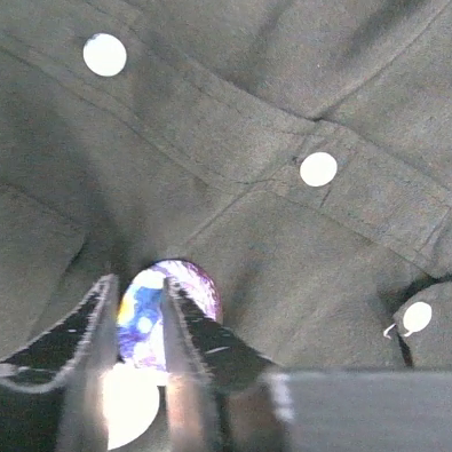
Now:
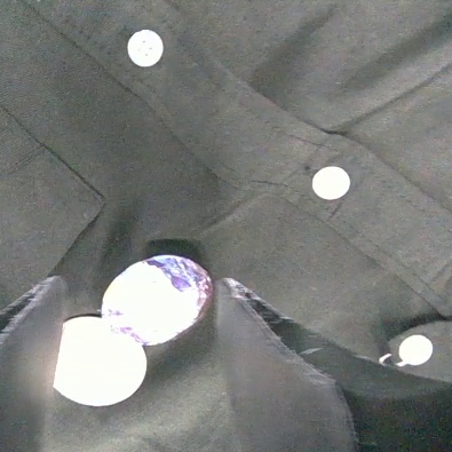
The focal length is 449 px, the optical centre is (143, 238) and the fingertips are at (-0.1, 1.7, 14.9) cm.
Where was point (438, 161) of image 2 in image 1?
[416, 131]
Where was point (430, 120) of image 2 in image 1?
[404, 91]
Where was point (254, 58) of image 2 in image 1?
[226, 50]
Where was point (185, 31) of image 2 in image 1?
[148, 29]
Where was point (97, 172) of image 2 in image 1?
[73, 200]
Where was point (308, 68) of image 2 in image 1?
[284, 53]
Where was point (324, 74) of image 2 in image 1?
[302, 58]
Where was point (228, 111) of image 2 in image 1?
[209, 112]
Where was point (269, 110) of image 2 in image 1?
[253, 105]
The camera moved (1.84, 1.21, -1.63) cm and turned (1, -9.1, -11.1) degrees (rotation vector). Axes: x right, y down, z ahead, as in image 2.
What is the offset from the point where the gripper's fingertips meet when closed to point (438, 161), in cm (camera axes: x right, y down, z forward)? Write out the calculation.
Match in image 1: (416, 131)
Lens distortion: small
With the camera's turn undone = (416, 131) rotated by (-1, 9.1, 11.1) degrees = (541, 195)
Shift in x = 541 - 438 = 103 px
Pixels from centre = 541 - 143 = 398 px
Depth = (focal length · move right - pixels from centre · move ahead) / shift = (449 · 1.84 - 398 · (-1.63)) / 103 = (826.16 - (-648.74)) / 103 = 1474.9 / 103 = 14.3 cm
Right of the camera = (x - centre x) · depth / focal length = (438 - 143) · 14.3 / 449 = 9.4 cm
Down from the camera = (y - centre y) · depth / focal length = (161 - 238) · 14.3 / 449 = -2.5 cm
Offset = (right, down, depth) - fingertips = (9.4, -2.5, 14.3) - (-0.1, 1.7, 14.9) = (9.5, -4.2, -0.6) cm
Between the fingers? no
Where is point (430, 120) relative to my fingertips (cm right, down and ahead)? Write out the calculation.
Match in image 1: (404, 91)
Lens distortion: small
With the camera's turn undone = (404, 91) rotated by (-1, 9.1, 11.1) degrees = (535, 149)
Shift in x = 535 - 430 = 105 px
Pixels from centre = 535 - 143 = 392 px
Depth = (focal length · move right - pixels from centre · move ahead) / shift = (449 · 1.84 - 392 · (-1.63)) / 105 = (826.16 - (-638.96)) / 105 = 1465.12 / 105 = 14.0 cm
Right of the camera = (x - centre x) · depth / focal length = (430 - 143) · 14.0 / 449 = 8.9 cm
Down from the camera = (y - centre y) · depth / focal length = (120 - 238) · 14.0 / 449 = -3.7 cm
Offset = (right, down, depth) - fingertips = (8.9, -3.7, 14.0) - (-0.1, 1.7, 14.9) = (9.0, -5.4, -0.9) cm
Between the fingers? no
